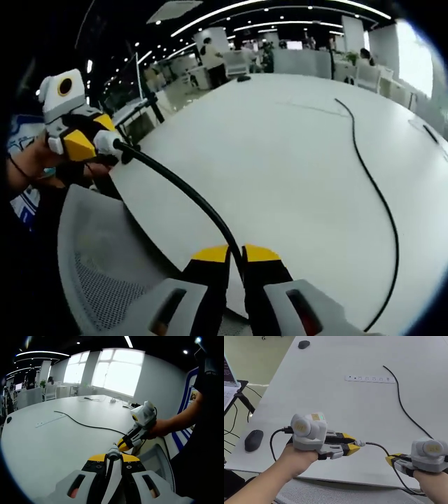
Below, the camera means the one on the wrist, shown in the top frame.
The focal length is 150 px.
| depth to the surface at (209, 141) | 41 centimeters |
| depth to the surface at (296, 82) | 66 centimeters |
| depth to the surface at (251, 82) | 79 centimeters |
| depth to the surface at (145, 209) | 29 centimeters |
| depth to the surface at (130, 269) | 17 centimeters |
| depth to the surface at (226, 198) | 26 centimeters |
